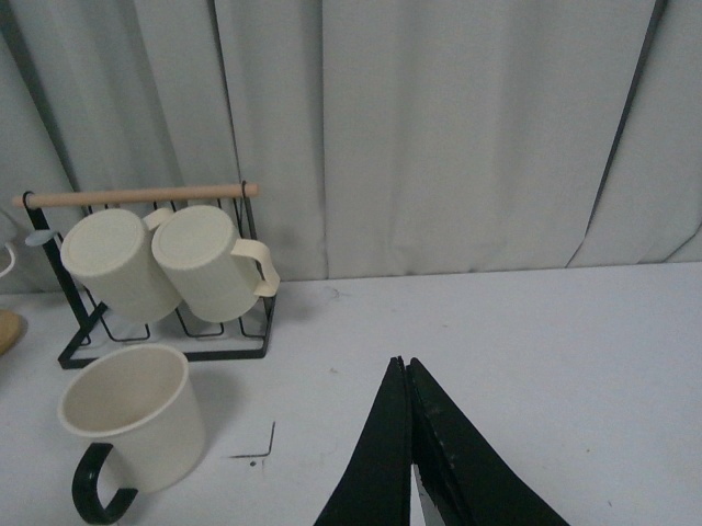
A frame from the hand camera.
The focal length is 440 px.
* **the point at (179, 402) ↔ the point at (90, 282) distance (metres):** 0.146
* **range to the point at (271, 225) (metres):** 0.540
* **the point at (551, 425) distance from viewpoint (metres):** 0.398
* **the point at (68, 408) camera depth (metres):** 0.319
